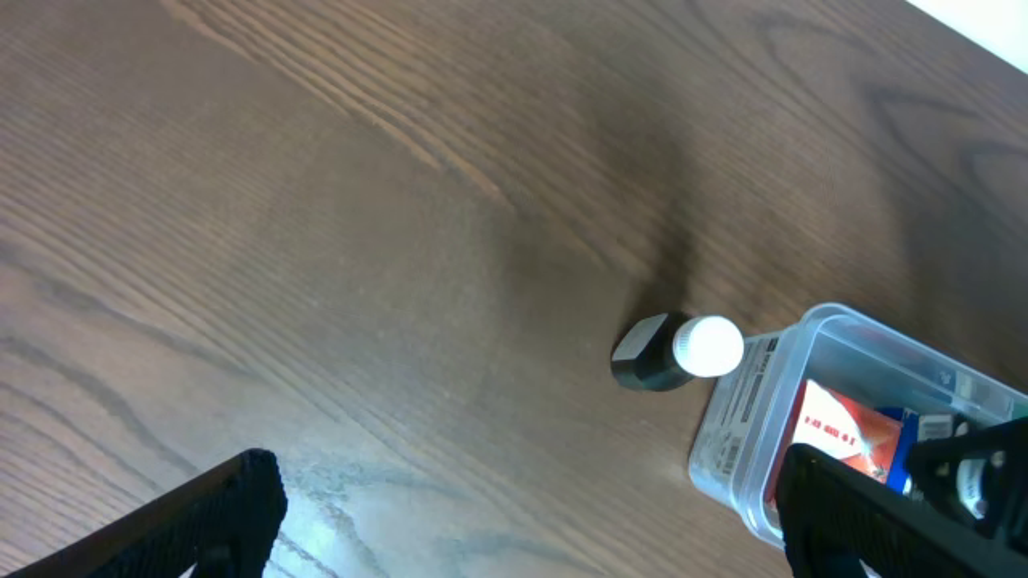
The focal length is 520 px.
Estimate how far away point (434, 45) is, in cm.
38.7
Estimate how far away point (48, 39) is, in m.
0.352
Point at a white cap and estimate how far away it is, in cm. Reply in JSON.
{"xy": [709, 337], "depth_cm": 25.7}
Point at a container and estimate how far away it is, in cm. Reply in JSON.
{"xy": [840, 350], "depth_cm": 31.7}
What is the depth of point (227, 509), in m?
0.079
